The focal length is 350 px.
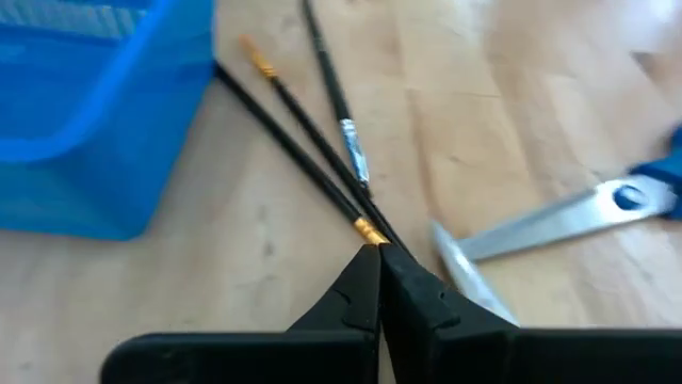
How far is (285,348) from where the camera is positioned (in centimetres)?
3.5

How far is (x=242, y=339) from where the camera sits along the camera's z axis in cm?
3.5

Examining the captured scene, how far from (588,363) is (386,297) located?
0.183 ft

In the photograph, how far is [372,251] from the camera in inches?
3.93

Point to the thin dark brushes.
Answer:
(319, 144)

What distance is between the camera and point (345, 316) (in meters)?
0.063

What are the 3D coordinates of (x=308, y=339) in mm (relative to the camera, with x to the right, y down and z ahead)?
(-4, 15, 35)

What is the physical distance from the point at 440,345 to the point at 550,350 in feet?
0.075

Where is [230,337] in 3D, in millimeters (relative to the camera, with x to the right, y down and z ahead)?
(-12, 15, 35)

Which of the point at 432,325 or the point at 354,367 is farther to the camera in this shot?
the point at 432,325

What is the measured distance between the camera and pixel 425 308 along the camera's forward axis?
0.215ft

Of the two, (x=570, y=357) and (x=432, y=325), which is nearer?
(x=570, y=357)

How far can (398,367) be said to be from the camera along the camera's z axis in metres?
0.084

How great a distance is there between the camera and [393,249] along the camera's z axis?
10.1 centimetres

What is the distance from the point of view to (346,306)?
66mm
